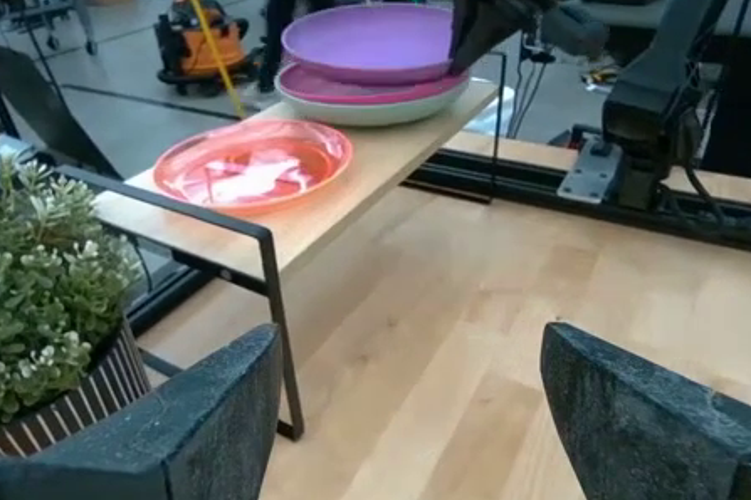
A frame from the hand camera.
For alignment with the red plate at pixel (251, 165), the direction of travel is left.
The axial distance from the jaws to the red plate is 35.0 cm.
